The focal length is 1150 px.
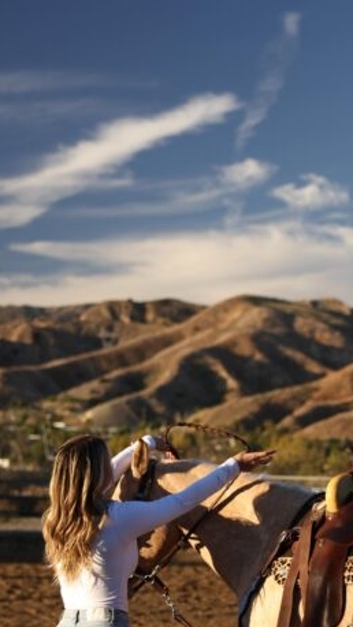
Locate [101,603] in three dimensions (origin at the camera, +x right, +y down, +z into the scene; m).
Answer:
(-0.28, 1.08, 4.23)

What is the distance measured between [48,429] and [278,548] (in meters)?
74.6

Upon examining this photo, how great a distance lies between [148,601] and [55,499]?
37.8ft

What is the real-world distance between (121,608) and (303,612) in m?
0.69

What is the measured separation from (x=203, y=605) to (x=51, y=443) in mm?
56564

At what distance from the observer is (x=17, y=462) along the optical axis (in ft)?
196

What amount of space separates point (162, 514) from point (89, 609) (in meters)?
0.45

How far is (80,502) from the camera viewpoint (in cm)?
423

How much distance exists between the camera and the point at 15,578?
57.5 ft

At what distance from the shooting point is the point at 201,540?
488 cm

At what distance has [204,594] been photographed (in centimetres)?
1569

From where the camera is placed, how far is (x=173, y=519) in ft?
15.0

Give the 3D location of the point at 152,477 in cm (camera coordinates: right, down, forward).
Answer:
(-10, 70, 486)

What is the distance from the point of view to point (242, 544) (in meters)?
4.78

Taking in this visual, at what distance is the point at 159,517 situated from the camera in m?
4.29

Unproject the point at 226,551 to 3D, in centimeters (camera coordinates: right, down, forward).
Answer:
(21, 102, 482)

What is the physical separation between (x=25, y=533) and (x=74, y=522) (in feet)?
64.8

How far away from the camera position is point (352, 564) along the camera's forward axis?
4238 millimetres
